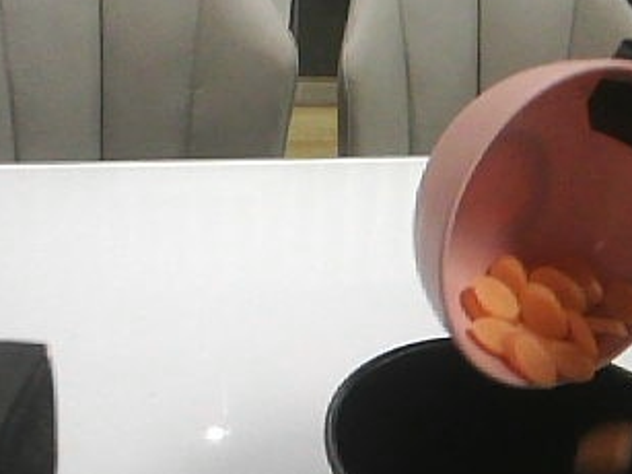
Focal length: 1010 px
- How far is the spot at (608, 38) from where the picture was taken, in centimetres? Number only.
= 140.6
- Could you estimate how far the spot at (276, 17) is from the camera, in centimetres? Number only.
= 132.6
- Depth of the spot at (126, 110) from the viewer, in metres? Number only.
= 1.381
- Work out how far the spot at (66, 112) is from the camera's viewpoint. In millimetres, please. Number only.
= 1354
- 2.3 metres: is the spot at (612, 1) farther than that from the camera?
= no
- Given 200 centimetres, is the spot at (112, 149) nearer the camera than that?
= yes
